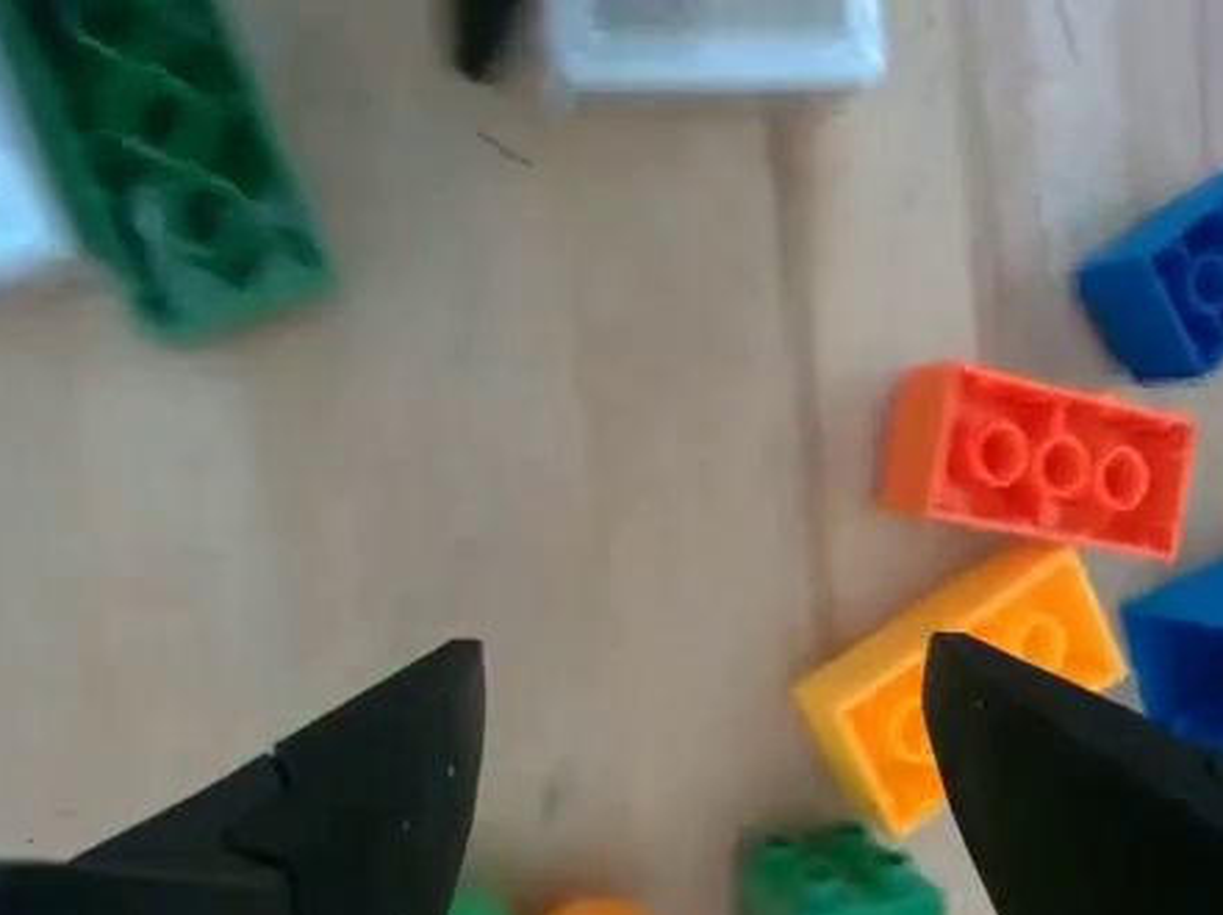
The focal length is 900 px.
**Numbering them 1 and 2 from the right in this photo, which gets number 1, the orange brick at (1027, 458) or the green brick at (841, 910)?
A) the orange brick B) the green brick**
A

**Would denying that the orange brick at (1027, 458) is to the left of the green brick at (841, 910) be a mistake?
A) no B) yes**
A

**If your eyes travel up the frame, which of the orange brick at (1027, 458) or the green brick at (841, 910) is the final one they meet?
A) the green brick B) the orange brick**
B

